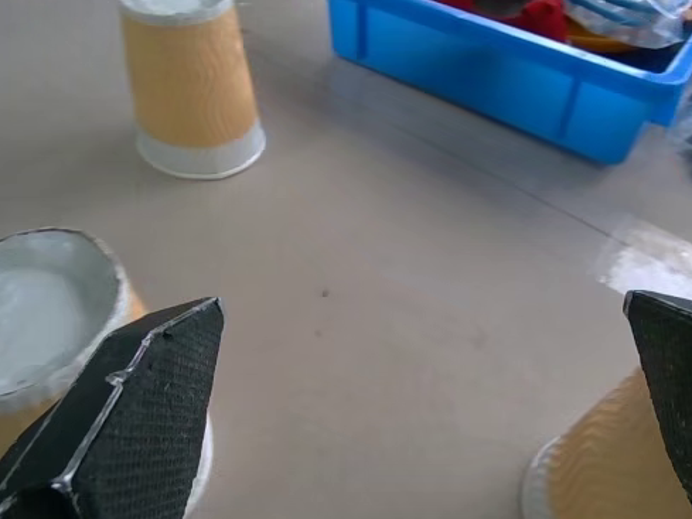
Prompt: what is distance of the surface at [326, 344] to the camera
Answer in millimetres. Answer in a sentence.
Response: The distance between the lens and the surface at [326, 344] is 237 millimetres.

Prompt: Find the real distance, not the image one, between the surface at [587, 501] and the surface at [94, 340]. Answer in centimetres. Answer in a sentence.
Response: Taking depth into account, the surface at [587, 501] and the surface at [94, 340] are 14.1 centimetres apart.

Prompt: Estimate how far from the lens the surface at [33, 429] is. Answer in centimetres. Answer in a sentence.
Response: Along the camera's viewing axis, the surface at [33, 429] is 6.4 centimetres out.

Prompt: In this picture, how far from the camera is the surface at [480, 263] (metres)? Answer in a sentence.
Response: From the lens, the surface at [480, 263] is about 0.271 metres away.

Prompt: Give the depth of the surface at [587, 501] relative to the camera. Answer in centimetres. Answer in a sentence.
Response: The distance from the camera to the surface at [587, 501] is 15.6 centimetres.

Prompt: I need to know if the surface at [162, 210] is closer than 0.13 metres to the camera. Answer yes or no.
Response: no

